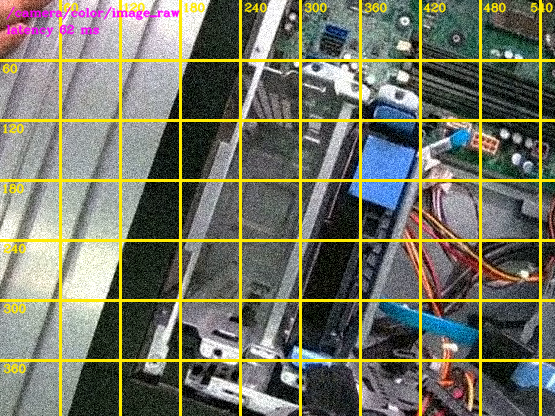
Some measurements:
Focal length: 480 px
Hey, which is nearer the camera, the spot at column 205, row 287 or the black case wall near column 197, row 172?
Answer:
the black case wall near column 197, row 172
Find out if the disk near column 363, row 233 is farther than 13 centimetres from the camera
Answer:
yes
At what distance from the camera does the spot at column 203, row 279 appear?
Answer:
34.7 centimetres
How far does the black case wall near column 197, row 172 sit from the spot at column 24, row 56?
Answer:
26.2 centimetres
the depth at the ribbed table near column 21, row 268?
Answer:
36.5 centimetres
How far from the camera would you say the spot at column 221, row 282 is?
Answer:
30.7 centimetres
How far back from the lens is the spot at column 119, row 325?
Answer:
18.3 centimetres
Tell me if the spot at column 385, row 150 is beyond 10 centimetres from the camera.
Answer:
yes
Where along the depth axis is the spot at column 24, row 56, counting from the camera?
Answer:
36.4 centimetres
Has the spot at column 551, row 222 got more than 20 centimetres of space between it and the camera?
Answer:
yes
